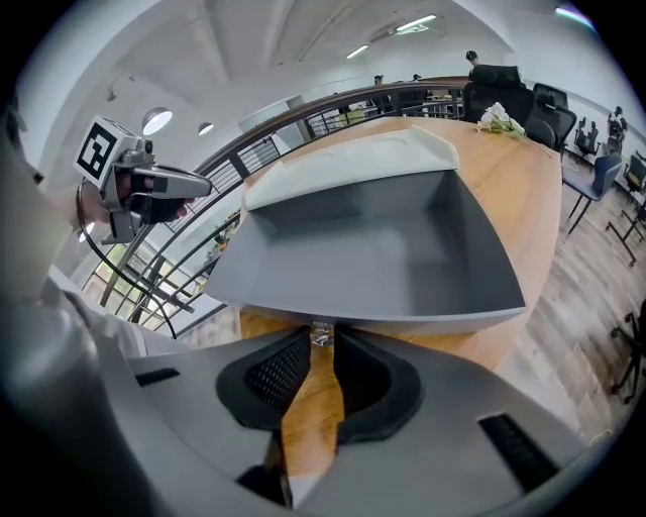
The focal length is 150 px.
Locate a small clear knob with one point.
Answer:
[321, 334]

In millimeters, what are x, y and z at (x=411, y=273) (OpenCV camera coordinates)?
(78, 17, 126)

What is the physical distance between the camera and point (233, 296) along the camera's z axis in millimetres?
161

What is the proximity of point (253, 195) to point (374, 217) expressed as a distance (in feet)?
0.531

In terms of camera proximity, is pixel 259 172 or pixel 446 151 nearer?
pixel 446 151

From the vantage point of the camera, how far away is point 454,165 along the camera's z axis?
101 millimetres

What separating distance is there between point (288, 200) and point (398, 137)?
0.568 ft

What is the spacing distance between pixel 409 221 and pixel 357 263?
77 millimetres

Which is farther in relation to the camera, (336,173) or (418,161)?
(336,173)

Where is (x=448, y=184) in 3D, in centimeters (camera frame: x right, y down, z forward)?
(12.2, -6.9, 11.9)

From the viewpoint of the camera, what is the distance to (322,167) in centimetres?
17.9

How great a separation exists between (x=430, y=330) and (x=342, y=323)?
0.068 m

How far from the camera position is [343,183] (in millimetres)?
141

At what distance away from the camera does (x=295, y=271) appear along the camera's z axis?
17.5cm

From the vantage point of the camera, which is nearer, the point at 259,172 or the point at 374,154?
the point at 374,154

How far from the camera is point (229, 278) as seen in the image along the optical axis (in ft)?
0.522

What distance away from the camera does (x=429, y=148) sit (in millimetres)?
125

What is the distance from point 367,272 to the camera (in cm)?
14.3
